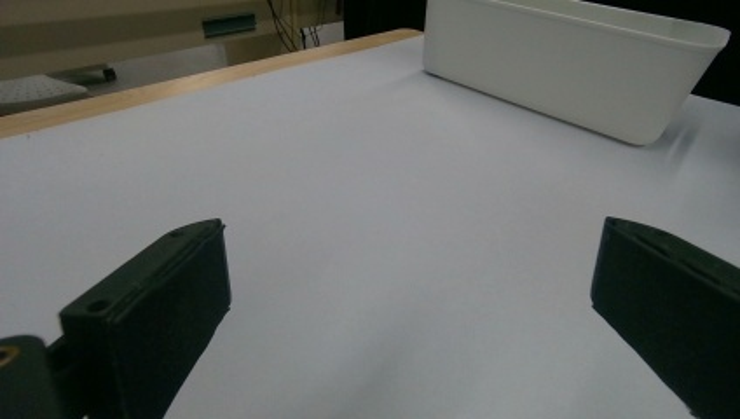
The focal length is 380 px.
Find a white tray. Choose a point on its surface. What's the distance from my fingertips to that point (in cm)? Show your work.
Where the fingertips would meet: at (402, 234), depth: about 11.4 cm
White tray: at (602, 65), depth: about 33.3 cm
Ahead = object depth - fingertip depth = 33.3 - 11.4 = 21.9 cm
Right of the fingertips: about 19.7 cm
Down from the fingertips: about -13.5 cm
Total distance = sqrt(ahead^2 + right^2 + down^2) = sqrt(21.9^2 + 19.7^2 + (-13.5)^2) = 32.4 cm
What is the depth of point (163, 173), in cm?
27.3
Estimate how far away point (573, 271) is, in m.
0.225
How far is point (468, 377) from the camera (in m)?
0.169
